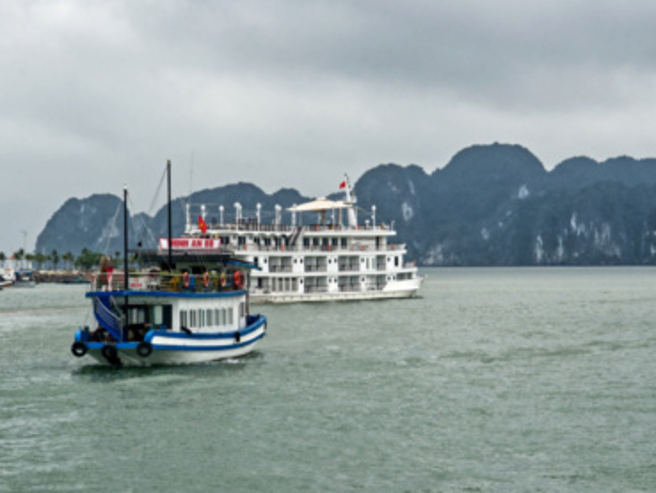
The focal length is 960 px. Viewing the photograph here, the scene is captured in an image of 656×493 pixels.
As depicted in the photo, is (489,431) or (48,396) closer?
(489,431)

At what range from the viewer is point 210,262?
58.1m

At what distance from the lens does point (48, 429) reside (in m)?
35.3

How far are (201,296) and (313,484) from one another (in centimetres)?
2596

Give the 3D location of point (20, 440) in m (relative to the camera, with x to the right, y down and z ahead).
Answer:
(-10.72, 6.76, 33.39)

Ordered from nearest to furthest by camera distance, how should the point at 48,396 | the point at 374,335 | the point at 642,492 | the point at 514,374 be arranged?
the point at 642,492
the point at 48,396
the point at 514,374
the point at 374,335

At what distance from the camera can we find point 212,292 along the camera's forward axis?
52.6 m

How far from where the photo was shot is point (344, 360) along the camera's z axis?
5759cm

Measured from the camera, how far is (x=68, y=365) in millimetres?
54522

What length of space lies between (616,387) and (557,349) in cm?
1836

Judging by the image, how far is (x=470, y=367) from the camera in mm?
55016

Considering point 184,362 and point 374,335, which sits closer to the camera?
point 184,362

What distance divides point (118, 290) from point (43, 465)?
2084 cm

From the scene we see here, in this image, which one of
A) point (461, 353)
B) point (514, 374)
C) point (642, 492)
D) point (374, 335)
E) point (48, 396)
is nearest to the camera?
point (642, 492)

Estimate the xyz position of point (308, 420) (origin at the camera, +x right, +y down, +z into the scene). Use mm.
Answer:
(-757, 6737, 37082)

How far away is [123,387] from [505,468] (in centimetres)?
2285

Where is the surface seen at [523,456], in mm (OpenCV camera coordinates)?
(6264, 6729, 30815)

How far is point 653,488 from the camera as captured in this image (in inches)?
1040

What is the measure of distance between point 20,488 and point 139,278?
97.3 ft

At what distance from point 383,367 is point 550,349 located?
15856 millimetres

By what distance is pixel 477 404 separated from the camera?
136ft

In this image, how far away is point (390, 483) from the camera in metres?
27.2
